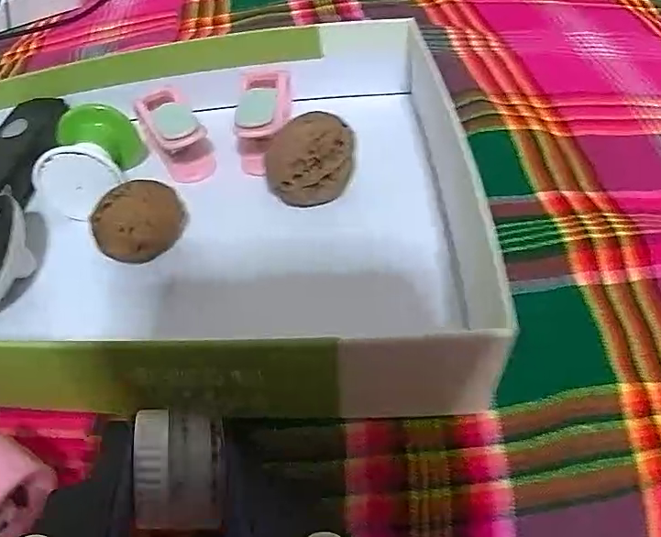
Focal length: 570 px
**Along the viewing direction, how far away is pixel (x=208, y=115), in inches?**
9.0 inches

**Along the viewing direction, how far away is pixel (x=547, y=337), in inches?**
5.9 inches

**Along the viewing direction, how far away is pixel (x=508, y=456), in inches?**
5.0 inches

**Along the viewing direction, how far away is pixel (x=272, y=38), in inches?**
8.2 inches

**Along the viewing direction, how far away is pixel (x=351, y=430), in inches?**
5.3 inches

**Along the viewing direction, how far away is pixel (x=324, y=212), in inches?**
7.3 inches

